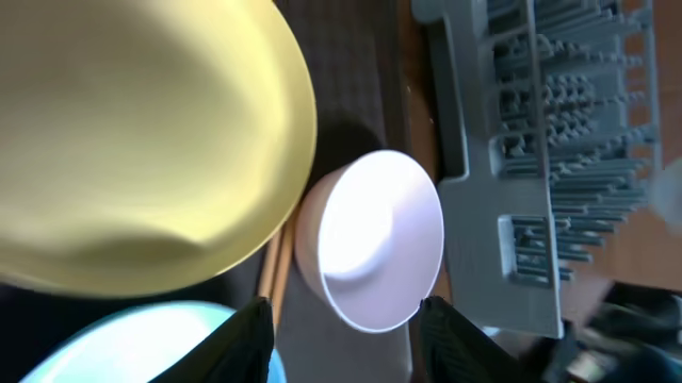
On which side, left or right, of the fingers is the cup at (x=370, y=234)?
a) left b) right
b
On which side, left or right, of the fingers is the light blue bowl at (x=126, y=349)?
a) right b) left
b
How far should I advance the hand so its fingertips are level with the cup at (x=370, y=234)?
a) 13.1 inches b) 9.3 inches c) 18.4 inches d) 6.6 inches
d
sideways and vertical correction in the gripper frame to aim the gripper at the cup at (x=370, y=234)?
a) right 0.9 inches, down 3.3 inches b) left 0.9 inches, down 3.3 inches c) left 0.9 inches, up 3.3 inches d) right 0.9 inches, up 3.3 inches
a
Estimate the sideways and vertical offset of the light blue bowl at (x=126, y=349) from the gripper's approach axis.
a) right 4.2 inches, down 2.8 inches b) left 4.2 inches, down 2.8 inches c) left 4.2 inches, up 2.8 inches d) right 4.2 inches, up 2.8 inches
b
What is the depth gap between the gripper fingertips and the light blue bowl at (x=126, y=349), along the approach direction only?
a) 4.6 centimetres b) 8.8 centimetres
a
